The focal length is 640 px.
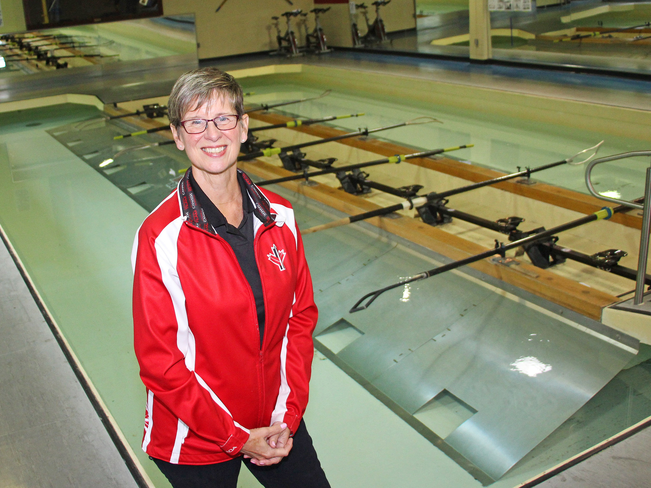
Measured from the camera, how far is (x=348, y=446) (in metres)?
2.26

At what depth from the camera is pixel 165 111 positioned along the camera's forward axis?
8.02m

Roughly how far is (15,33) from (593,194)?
10.5 m

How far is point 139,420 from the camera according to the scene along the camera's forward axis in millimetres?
2494

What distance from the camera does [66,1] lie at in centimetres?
1049

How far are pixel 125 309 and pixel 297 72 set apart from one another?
8333 millimetres

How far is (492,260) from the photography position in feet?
10.4

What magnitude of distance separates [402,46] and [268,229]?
10149 mm

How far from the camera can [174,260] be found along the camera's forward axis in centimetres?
124

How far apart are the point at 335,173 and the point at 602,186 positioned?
2.02m

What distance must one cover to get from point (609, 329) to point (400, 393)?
90 centimetres

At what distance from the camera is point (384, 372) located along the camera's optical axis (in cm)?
266

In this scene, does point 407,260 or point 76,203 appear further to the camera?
point 76,203

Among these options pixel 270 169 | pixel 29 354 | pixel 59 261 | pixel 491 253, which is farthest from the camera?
pixel 270 169

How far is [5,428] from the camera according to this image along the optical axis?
1699 millimetres

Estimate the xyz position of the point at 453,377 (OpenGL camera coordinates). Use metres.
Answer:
(0.52, -0.54, -2.58)

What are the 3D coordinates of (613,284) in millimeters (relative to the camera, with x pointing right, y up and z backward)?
(1550, -218, -3383)

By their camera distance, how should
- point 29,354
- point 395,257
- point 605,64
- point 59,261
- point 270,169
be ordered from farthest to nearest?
1. point 605,64
2. point 270,169
3. point 59,261
4. point 395,257
5. point 29,354

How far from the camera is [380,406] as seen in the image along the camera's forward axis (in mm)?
2456

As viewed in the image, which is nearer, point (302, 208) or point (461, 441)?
point (461, 441)

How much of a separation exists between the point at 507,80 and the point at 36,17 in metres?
7.57

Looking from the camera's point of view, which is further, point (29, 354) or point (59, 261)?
point (59, 261)

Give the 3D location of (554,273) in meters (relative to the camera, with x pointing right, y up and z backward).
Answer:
(1.20, -0.15, -3.31)
